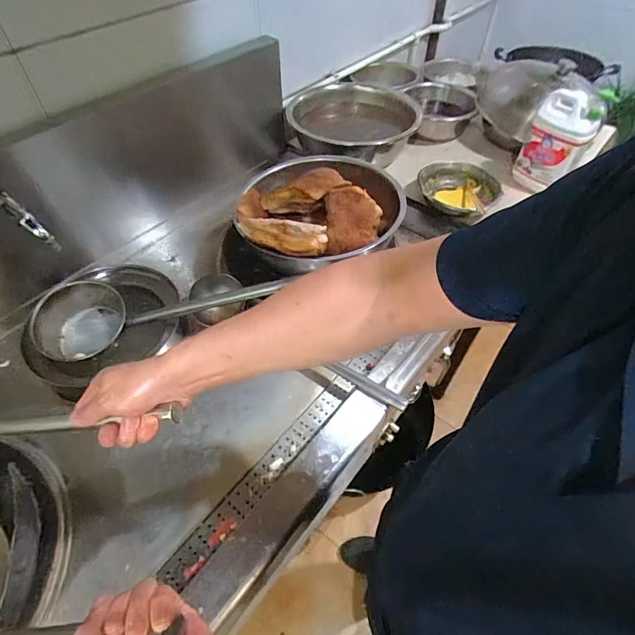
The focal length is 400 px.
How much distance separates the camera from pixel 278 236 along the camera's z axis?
783 mm

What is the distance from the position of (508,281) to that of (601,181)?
0.081 meters

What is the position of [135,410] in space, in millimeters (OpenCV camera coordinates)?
(-182, 94, 402)

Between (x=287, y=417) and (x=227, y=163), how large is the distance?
130.1 cm

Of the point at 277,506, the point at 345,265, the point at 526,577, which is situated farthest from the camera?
the point at 277,506

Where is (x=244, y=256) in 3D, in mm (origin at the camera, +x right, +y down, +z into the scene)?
(-167, -141, 917)

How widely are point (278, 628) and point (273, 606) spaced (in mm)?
55

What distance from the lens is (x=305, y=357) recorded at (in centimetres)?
40.5

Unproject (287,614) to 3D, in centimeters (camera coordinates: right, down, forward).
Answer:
(-9.0, 88.5, 119.4)

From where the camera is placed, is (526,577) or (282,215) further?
(282,215)

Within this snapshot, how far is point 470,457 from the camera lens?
0.329 m

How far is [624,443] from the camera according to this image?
17.4cm

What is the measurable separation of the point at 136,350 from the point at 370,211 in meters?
0.590

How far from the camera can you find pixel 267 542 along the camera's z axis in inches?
23.37

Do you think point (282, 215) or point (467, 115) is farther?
point (467, 115)

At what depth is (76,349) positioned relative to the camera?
2.878 ft

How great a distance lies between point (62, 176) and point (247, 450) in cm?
86.9

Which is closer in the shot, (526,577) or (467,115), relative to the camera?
(526,577)

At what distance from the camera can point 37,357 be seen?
0.737m

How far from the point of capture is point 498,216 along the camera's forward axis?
12.41 inches

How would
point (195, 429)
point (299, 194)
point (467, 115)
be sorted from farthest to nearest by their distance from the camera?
point (467, 115), point (299, 194), point (195, 429)

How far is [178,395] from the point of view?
409mm

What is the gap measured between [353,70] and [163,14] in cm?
87.4
